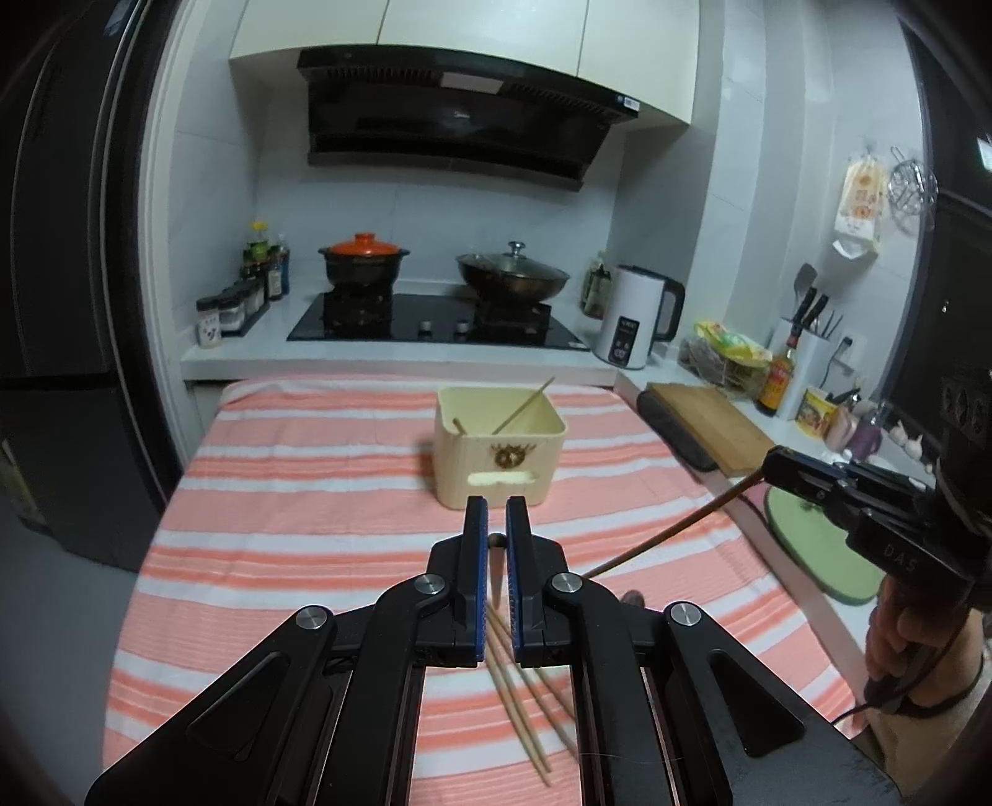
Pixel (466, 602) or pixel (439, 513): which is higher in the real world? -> Pixel (466, 602)
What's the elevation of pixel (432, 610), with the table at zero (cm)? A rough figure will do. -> About 30 cm
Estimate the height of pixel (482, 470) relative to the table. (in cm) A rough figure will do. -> About 7 cm
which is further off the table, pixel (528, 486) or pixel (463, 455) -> Pixel (463, 455)
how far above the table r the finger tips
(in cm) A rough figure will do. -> About 28 cm
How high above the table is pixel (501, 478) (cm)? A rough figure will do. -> About 5 cm
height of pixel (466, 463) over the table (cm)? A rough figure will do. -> About 8 cm
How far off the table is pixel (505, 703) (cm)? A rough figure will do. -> About 0 cm
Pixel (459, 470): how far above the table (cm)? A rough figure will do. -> About 7 cm
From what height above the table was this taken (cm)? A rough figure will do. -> About 37 cm
